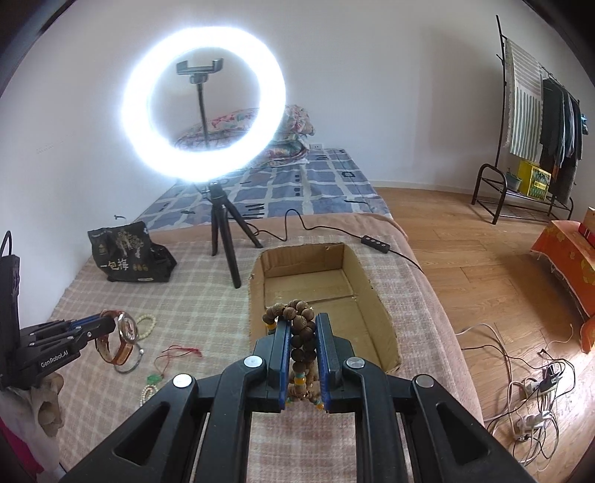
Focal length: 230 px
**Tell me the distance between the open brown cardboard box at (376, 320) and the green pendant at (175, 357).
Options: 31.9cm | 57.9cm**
31.9cm

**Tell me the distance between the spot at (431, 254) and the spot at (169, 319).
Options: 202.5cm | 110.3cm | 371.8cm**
110.3cm

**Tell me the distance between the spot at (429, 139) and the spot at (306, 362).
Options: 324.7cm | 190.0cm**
190.0cm

